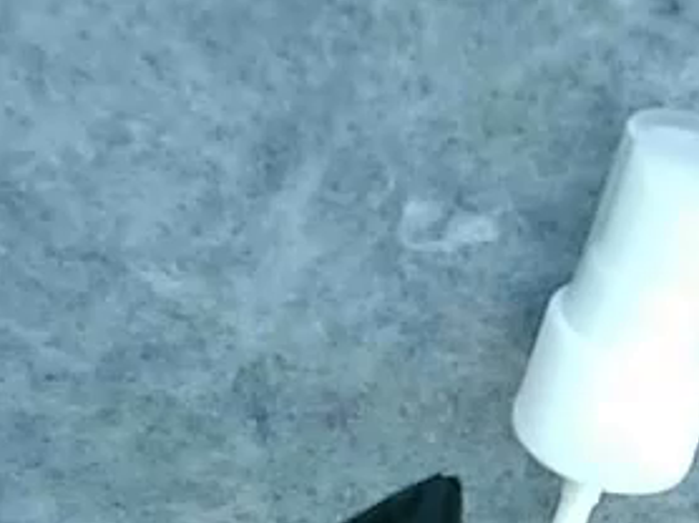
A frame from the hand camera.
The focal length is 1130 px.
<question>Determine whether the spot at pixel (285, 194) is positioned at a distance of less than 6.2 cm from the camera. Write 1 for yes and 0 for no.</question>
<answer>0</answer>
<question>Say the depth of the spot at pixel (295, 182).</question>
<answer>13.8 cm</answer>
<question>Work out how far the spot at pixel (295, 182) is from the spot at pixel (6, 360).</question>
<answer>4.8 cm</answer>
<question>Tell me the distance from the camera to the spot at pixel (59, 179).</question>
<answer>14.4 cm</answer>
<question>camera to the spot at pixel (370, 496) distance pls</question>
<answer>15.7 cm</answer>
